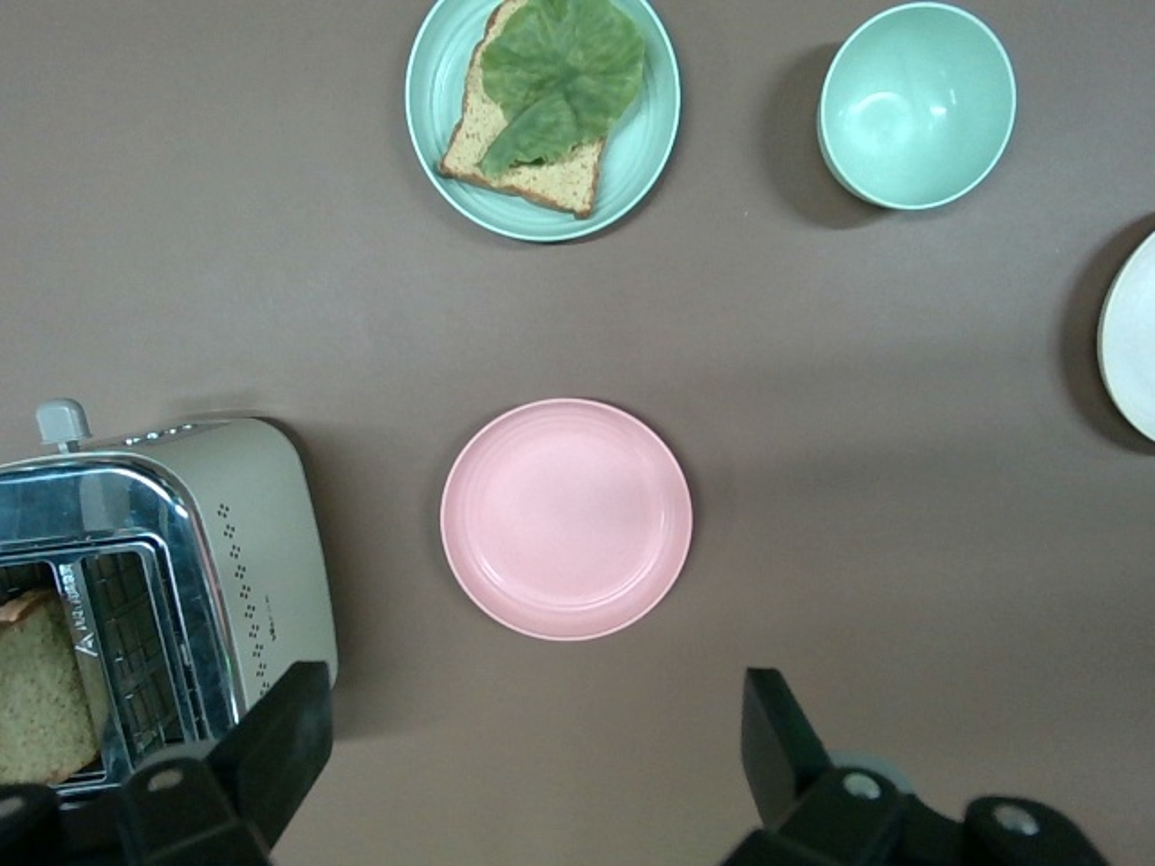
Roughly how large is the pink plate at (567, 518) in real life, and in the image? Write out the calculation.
Real span ~ 19.6 cm
Opposite edges: (480, 606), (652, 433)
Span in pixels = sqrt((652 - 480)**2 + (606 - 433)**2) = 244 px
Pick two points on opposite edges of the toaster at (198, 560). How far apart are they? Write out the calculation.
Real span ~ 17.1 cm
Opposite edges: (62, 600), (315, 526)
Span in pixels = sqrt((315 - 62)**2 + (600 - 526)**2) = 264 px
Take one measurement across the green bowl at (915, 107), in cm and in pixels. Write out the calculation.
Real span ~ 12.9 cm
Opposite edges: (820, 105), (1015, 105)
Span in pixels = 1015 - 820 = 195 px
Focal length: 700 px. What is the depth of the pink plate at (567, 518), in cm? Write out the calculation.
Depth = focal length * real span / span in pixels = 700 * 19.6 / 244 = 56.2 cm
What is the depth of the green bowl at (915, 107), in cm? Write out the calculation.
Depth = focal length * real span / span in pixels = 700 * 12.9 / 195 = 46.3 cm
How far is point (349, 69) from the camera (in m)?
0.52
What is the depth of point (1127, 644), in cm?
58.9
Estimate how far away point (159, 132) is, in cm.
52.3
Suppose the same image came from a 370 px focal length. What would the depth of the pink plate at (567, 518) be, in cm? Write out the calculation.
Depth = focal length * real span / span in pixels = 370 * 19.6 / 244 = 29.7 cm
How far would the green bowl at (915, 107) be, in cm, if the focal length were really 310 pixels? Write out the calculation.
Depth = focal length * real span / span in pixels = 310 * 12.9 / 195 = 20.5 cm
